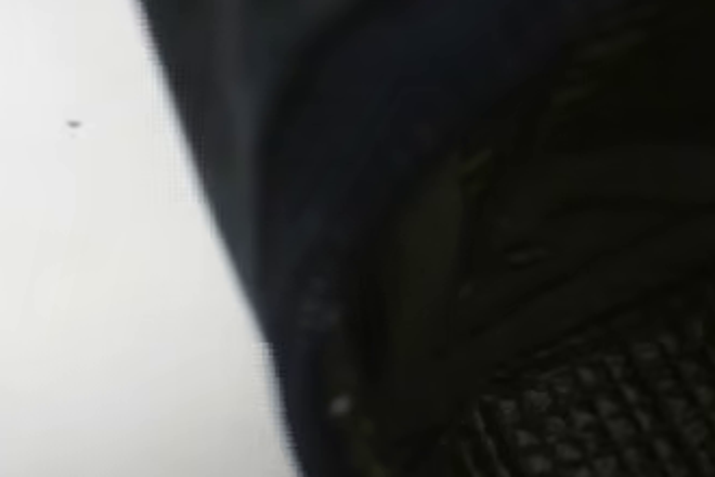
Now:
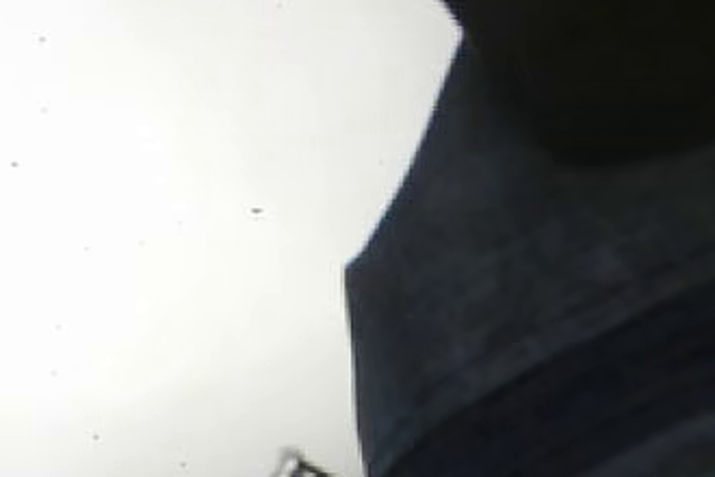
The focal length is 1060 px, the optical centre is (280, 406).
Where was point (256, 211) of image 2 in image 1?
[74, 127]
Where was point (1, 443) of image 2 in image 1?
out of view
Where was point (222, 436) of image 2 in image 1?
[5, 427]
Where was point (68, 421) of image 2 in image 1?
out of view
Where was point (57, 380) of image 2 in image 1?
out of view
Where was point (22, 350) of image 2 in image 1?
out of view
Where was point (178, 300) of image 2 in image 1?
out of view
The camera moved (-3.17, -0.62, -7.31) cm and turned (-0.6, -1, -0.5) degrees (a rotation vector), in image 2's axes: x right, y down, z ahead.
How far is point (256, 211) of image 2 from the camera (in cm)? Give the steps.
In image 1: (74, 127)
Lens distortion: small
With the camera's turn undone = (74, 127) rotated by (0.6, 1, 0.5) degrees = (95, 114)
Disparity in x = 95 - 256 = -161 px
Pixels from centre = 95 - 280 = -185 px
Depth = (focal length × move right - pixels from centre × move ahead) / disparity = (1060 × (-3.17) - (-185) × (-7.31)) / (-161) = (-3360.2 - 1352.35) / (-161) = -4712.55 / (-161) = 29.3 cm
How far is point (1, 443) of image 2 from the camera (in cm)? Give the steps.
In image 1: out of view, so can't triangulate
Depth ≈ 27.7 cm
